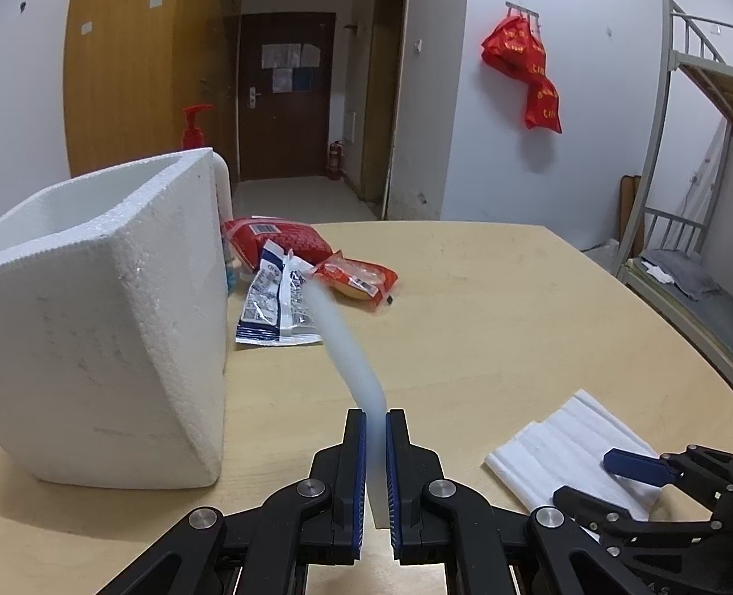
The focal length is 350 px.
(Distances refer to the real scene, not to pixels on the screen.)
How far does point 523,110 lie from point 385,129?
1.50 meters

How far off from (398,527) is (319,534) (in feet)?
0.06

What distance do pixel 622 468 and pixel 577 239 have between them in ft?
7.35

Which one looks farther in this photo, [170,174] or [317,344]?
[317,344]

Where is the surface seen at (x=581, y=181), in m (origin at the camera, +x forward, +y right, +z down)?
(1.757, 1.290, -0.740)

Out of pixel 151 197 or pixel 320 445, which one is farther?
pixel 320 445

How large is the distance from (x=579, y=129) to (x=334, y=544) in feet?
7.20

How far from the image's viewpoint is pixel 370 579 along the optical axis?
0.14 metres

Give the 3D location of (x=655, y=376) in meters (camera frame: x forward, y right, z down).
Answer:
(0.276, 0.314, 0.077)

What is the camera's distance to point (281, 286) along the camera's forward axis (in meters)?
0.33

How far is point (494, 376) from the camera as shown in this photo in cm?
27.4

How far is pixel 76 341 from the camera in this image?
9.9cm

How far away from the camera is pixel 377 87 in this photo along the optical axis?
8.418 feet

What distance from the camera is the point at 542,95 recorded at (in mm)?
1350

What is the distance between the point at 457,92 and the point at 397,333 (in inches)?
59.43

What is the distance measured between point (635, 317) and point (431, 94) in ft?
5.49

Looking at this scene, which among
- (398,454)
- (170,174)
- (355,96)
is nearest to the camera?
(398,454)

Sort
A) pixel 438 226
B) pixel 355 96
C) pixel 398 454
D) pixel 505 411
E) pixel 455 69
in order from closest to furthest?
pixel 398 454 → pixel 505 411 → pixel 438 226 → pixel 455 69 → pixel 355 96

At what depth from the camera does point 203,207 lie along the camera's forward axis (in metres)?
0.20

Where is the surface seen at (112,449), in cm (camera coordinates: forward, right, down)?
(13.4, -13.4, 7.5)

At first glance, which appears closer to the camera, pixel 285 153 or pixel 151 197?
pixel 151 197

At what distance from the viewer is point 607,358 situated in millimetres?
300

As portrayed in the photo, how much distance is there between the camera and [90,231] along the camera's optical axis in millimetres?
90
